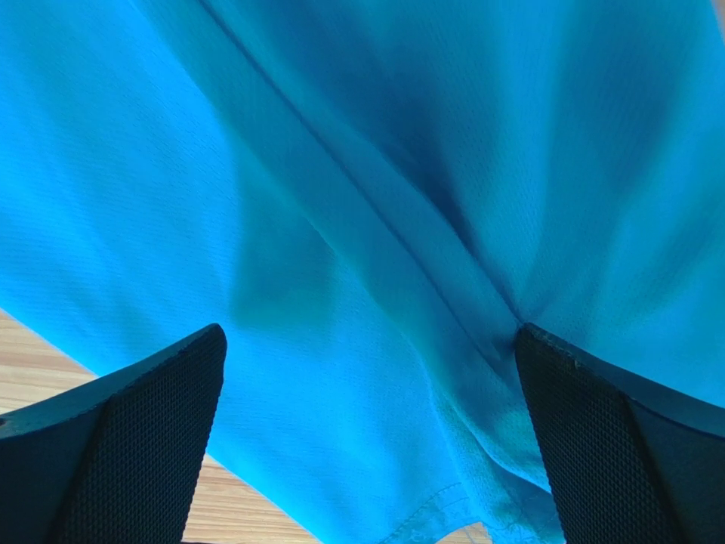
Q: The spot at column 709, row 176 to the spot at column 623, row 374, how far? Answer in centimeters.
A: 5.7 centimeters
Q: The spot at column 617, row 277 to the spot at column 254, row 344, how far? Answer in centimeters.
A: 11.4 centimeters
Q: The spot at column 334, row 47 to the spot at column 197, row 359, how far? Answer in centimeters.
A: 8.3 centimeters
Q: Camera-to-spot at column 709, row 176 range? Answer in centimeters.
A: 11.6 centimeters
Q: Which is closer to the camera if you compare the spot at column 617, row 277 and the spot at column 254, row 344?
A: the spot at column 617, row 277
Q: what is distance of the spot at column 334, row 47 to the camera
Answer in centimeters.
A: 11.0 centimeters
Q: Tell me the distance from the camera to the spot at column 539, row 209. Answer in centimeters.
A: 12.7 centimeters
